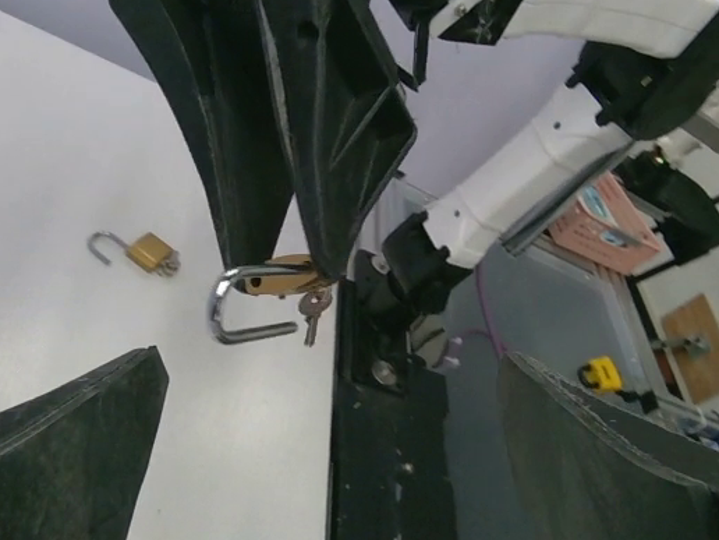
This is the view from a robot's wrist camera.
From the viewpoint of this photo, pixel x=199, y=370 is 553 mm away.
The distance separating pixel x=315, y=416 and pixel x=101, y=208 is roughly 301 mm.
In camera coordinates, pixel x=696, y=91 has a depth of 467 mm.
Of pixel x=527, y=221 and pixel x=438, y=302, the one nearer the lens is pixel x=438, y=302.
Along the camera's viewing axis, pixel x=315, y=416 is 587 mm out.
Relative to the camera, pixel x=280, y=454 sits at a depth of 542 mm.
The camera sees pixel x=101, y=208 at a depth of 609 mm.
